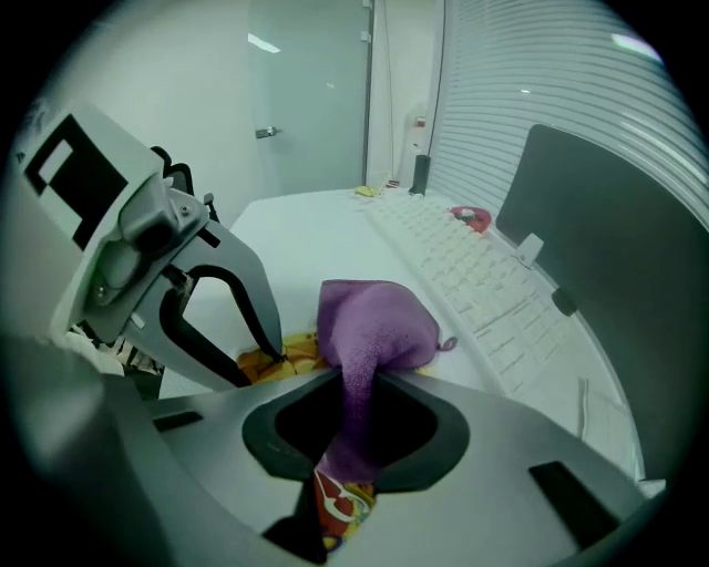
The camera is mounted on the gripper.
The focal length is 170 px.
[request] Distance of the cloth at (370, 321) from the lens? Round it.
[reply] 11cm
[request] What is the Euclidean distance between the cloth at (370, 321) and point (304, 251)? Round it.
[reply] 18cm
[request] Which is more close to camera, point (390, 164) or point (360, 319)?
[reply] point (360, 319)
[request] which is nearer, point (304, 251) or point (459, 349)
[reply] point (459, 349)
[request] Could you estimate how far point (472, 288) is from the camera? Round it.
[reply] 16cm
